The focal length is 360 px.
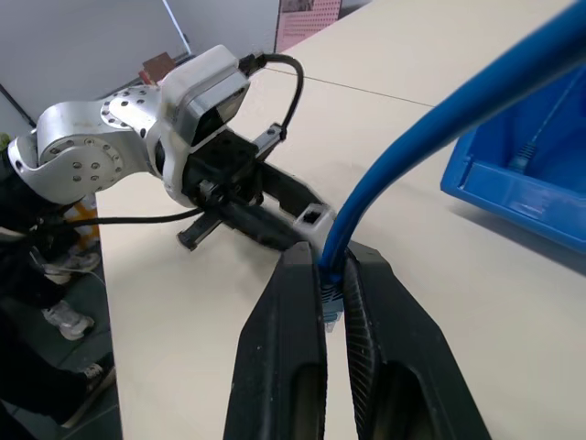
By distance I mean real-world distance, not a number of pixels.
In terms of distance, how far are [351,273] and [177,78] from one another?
145 mm

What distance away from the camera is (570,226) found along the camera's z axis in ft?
0.60

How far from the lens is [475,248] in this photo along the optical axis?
23.6 cm

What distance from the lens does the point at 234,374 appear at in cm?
6.0

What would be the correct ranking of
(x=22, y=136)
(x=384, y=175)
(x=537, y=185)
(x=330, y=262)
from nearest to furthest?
(x=384, y=175), (x=330, y=262), (x=537, y=185), (x=22, y=136)

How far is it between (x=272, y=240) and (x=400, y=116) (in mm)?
243

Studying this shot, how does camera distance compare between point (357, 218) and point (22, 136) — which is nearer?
point (357, 218)

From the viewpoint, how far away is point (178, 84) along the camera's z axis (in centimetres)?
17.8

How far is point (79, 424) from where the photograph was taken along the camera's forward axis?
45.07 inches

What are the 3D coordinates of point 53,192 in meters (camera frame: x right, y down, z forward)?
(-0.168, -0.020, 0.257)

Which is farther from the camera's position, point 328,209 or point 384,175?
point 328,209

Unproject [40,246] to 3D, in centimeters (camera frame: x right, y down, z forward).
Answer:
(-19.9, 2.1, 28.9)

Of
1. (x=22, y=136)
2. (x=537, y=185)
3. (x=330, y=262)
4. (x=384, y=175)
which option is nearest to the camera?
(x=384, y=175)

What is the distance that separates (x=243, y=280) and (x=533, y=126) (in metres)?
0.23

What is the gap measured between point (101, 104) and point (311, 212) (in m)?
0.18

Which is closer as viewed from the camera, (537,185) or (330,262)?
(330,262)

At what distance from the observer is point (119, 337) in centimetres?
28.5

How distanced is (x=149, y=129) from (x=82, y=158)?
5.0cm

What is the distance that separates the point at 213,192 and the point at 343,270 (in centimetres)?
15.0

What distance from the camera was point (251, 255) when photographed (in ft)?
0.98

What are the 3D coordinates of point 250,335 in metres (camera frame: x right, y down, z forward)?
(-0.007, 0.021, 0.065)

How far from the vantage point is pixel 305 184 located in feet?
0.77

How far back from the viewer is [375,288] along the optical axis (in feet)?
0.24
